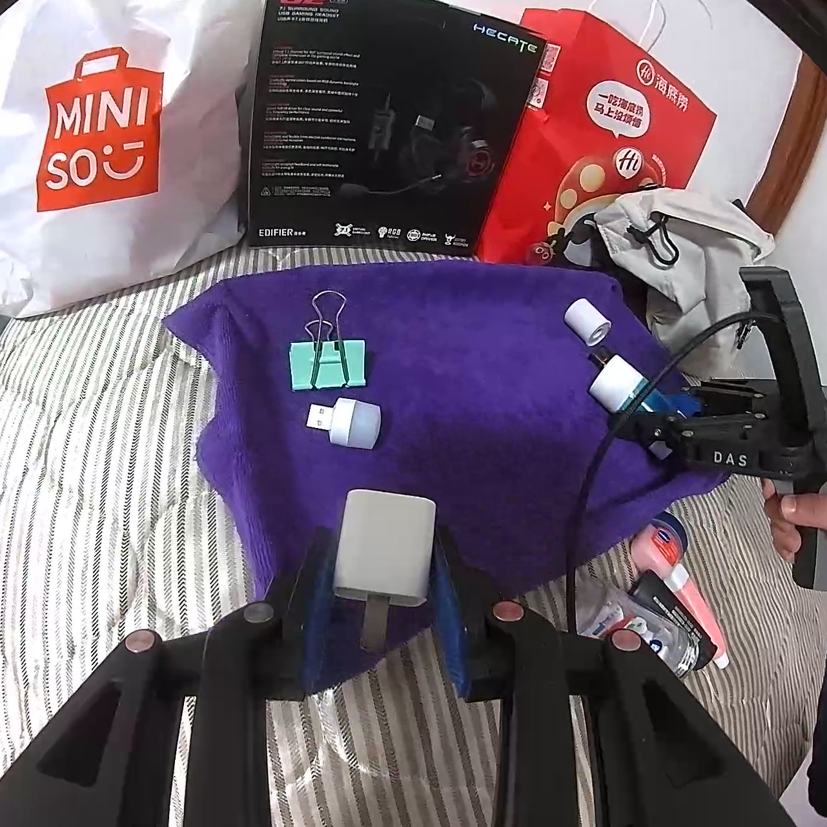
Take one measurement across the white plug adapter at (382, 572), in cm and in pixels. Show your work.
Real span ≈ 2.5 cm
Edges: (334, 568), (429, 577)
Span in the image = √((429 - 334)² + (577 - 568)²) = 95 px
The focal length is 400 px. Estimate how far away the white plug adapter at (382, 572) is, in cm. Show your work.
Depth = focal length × real span / span in the image = 400 × 2.5 / 95 = 10.5 cm
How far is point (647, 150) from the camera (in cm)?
23.1
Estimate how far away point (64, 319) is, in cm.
22.6
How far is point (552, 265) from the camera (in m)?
0.343
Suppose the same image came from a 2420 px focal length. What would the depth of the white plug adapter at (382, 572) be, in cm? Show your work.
Depth = focal length × real span / span in the image = 2420 × 2.5 / 95 = 63.7 cm
